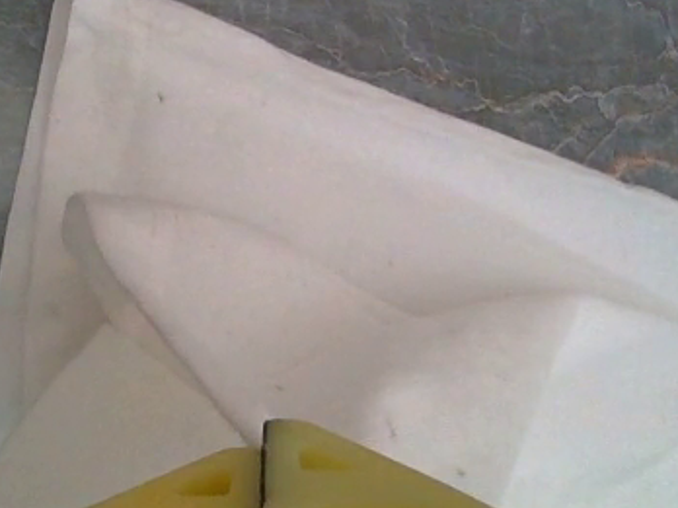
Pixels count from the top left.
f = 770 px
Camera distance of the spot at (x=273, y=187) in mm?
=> About 223 mm.
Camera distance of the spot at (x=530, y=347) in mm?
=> About 275 mm.
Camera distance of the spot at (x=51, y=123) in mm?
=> About 187 mm.
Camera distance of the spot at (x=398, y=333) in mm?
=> About 255 mm.
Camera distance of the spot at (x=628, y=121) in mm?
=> About 306 mm.
